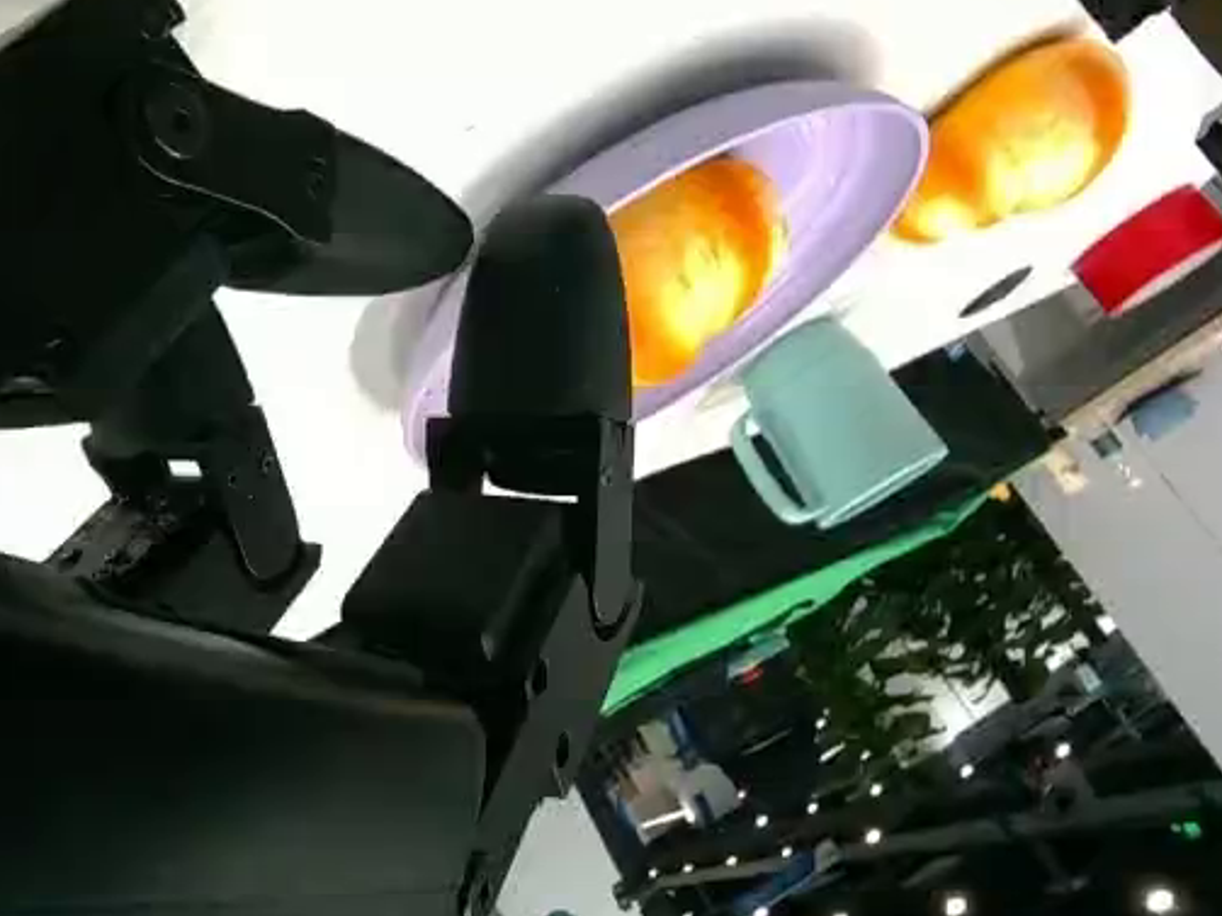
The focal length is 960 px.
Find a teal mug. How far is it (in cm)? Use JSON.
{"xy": [849, 436], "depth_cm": 48.9}
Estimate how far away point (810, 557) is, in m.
0.995
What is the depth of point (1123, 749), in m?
3.481
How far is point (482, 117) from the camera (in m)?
0.223
